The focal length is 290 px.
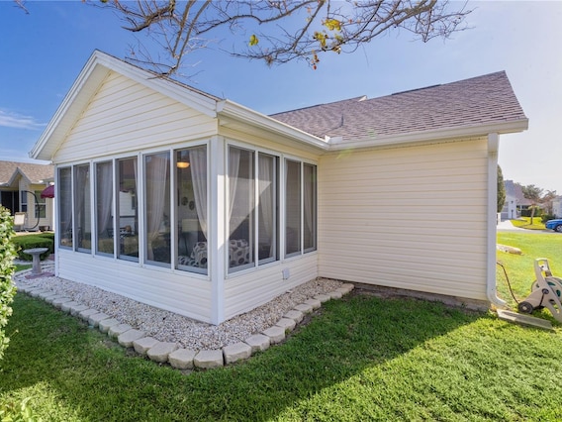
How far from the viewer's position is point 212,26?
3353mm

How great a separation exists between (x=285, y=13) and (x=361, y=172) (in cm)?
347

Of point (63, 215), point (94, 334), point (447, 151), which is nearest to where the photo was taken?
point (94, 334)

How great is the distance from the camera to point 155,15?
2.98 m

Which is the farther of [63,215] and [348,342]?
[63,215]

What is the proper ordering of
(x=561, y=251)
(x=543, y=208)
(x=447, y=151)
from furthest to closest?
(x=543, y=208)
(x=561, y=251)
(x=447, y=151)

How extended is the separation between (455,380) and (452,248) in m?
2.82

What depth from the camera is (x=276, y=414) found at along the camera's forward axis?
2.44 m

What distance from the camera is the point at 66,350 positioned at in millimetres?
3494

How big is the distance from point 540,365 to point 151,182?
5736 millimetres

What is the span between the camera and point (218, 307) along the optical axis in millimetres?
4022

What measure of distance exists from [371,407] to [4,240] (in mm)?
3524

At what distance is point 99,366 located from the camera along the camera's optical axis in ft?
10.4

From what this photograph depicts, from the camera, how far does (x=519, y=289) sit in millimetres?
5963

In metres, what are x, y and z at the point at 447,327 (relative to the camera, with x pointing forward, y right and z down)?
(4.19, 2.42, 1.69)

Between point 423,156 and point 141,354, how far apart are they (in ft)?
18.0

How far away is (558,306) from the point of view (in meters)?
4.35

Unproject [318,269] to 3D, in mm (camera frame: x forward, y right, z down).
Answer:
(6560, 846, 1344)

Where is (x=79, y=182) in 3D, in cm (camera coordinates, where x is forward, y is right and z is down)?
(612, -433, -61)

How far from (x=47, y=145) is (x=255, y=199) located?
5031mm

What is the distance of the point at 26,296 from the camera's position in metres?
5.45

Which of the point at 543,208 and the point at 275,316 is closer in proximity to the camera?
the point at 275,316
